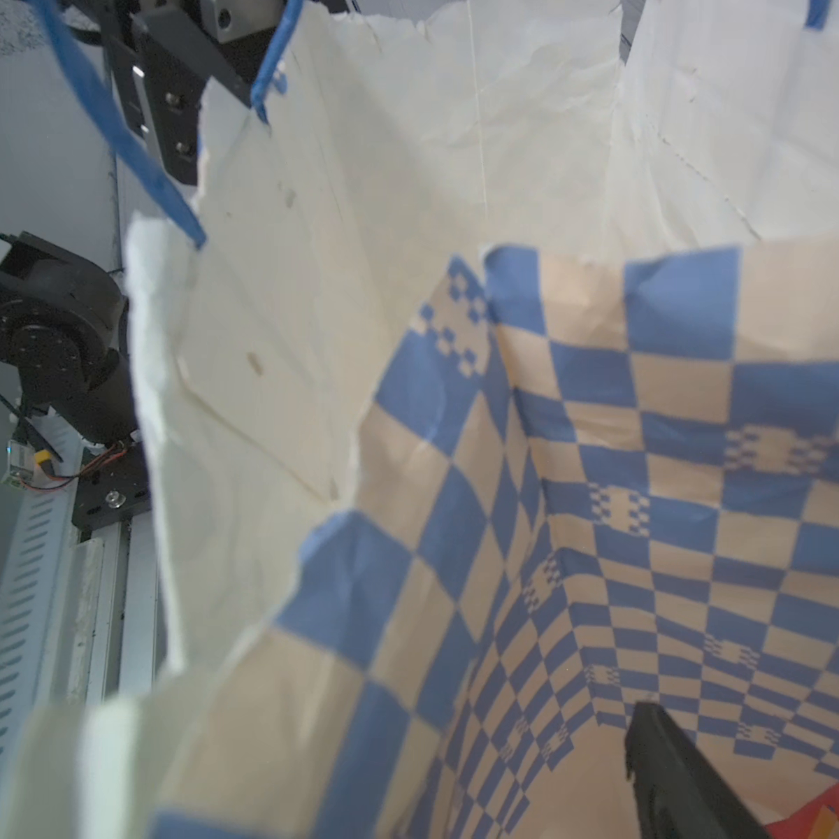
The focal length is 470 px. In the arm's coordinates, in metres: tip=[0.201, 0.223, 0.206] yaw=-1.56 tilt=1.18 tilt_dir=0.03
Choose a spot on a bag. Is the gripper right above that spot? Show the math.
Bag: pixel (728, 467)
Going straight down, the gripper lands at: (498, 742)
Gap right in the picture ≈ 0.039 m
Gap up in the picture ≈ 0.022 m
Picture right, in the arm's axes = (cos(yaw), sin(yaw)) = (cos(-1.56), sin(-1.56)) = (0.011, -1.000)
Picture up, in the arm's axes = (-sin(yaw), cos(yaw)) = (1.000, 0.011)
Move = gap right * picture right + gap up * picture up = 0.039 * (0.011, -1.000) + 0.022 * (1.000, 0.011) = (0.022, -0.039) m
Target = tip + move = (0.201, 0.223) + (0.022, -0.039) = (0.223, 0.184) m
Length of the move = sqrt(0.022^2 + (-0.039)^2) = 0.045 m
Lined up (within 0.02 m)? 0.045 >= 0.02, so no
